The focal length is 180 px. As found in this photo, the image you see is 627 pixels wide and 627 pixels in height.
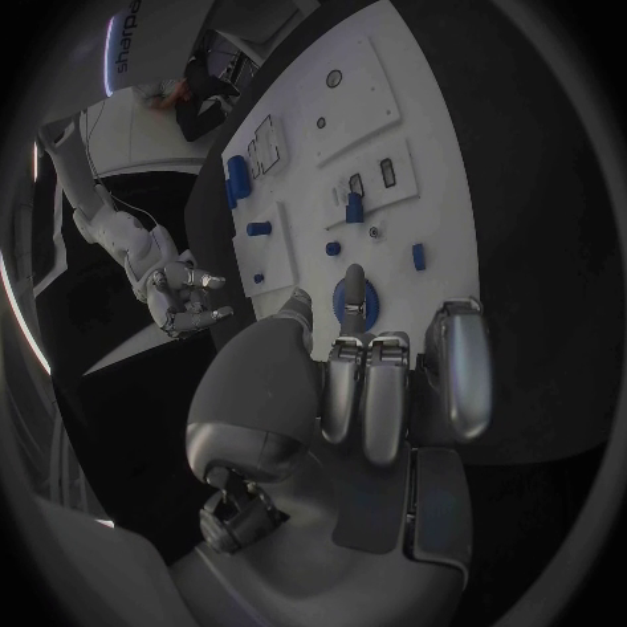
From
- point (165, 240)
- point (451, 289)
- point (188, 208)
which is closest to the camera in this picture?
point (451, 289)

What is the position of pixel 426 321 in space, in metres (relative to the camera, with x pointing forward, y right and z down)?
(0.177, 0.125, 0.007)

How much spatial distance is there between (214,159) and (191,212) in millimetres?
213

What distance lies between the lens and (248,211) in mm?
303

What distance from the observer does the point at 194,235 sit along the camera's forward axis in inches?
19.77

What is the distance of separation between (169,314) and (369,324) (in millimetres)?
276

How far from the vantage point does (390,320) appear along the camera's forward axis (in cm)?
20.5

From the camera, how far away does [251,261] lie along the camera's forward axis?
31.5cm

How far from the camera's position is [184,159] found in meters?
1.009

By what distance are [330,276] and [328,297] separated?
2.5 cm

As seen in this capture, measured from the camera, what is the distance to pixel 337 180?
0.188 metres

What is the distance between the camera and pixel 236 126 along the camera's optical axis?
0.893 ft

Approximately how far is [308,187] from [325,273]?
98 mm

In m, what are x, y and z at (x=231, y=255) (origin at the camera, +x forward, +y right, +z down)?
(0.383, -0.188, -0.107)

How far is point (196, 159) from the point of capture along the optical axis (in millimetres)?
1087

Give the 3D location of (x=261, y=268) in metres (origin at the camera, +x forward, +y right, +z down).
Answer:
(0.300, -0.089, -0.062)

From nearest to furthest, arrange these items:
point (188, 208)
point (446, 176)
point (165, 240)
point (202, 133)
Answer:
point (446, 176) → point (165, 240) → point (188, 208) → point (202, 133)

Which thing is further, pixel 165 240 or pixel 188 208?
pixel 188 208

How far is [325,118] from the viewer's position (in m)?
0.171

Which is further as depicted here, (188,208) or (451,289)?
(188,208)

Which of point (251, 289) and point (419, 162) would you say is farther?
point (251, 289)

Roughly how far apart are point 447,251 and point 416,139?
0.096 metres

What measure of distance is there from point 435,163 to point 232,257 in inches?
15.54
